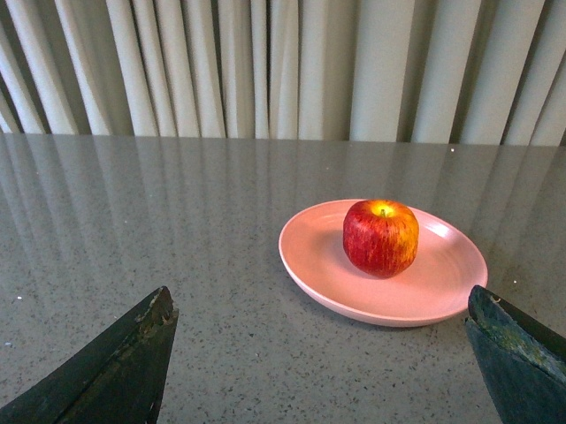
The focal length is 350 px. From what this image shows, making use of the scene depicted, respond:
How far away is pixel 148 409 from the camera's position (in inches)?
3.31

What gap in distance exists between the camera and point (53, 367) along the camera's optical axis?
0.25 meters

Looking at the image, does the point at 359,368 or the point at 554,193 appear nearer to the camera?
the point at 359,368

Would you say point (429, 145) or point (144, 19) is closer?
point (144, 19)

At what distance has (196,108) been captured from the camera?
0.70 meters

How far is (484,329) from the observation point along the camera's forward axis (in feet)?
0.30

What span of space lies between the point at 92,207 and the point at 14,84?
0.42 meters

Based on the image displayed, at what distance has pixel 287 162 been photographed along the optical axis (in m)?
0.62

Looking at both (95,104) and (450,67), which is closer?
(450,67)

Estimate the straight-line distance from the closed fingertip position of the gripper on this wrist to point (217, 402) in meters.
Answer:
0.17

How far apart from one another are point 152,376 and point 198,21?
65.0cm

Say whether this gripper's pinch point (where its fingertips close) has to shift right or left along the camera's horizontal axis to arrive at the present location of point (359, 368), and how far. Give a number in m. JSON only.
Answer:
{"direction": "right", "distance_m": 0.046}

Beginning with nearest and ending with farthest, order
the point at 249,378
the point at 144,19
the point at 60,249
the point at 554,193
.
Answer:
1. the point at 249,378
2. the point at 60,249
3. the point at 554,193
4. the point at 144,19

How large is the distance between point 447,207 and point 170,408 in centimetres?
41.6

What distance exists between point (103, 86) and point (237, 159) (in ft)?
1.05

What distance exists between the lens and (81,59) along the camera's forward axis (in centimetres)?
64.1

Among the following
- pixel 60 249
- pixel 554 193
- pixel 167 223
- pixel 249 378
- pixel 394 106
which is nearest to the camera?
pixel 249 378

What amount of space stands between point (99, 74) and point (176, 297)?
563 mm

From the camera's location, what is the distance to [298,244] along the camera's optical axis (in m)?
0.37

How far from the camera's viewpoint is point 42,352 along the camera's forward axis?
0.850ft

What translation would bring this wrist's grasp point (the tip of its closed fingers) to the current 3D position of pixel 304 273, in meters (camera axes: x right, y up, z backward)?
(0.012, -0.032, -0.231)

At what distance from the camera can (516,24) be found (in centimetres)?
59.3

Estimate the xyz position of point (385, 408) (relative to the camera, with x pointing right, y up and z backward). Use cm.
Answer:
(6.6, -12.4, -22.6)

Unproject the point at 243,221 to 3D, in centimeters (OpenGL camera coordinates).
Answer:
(-4.8, -0.5, -43.3)

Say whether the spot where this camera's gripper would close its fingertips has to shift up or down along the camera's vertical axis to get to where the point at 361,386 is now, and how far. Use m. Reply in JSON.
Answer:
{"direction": "down", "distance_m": 0.094}

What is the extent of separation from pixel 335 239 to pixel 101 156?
18.20 inches

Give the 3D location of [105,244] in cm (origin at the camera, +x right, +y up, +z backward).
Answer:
(-19.4, -3.0, -38.5)
